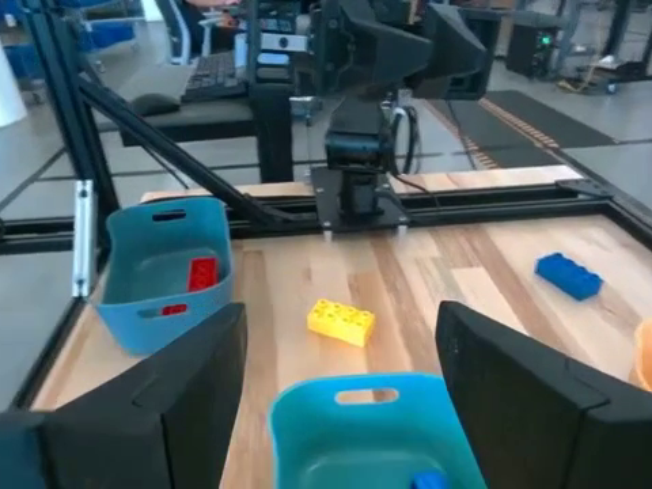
Operator: From where this photo was taken, how far away is the yellow block at column 338, row 321? (Unit: mm) A rough figure will do.
Robot: 456 mm
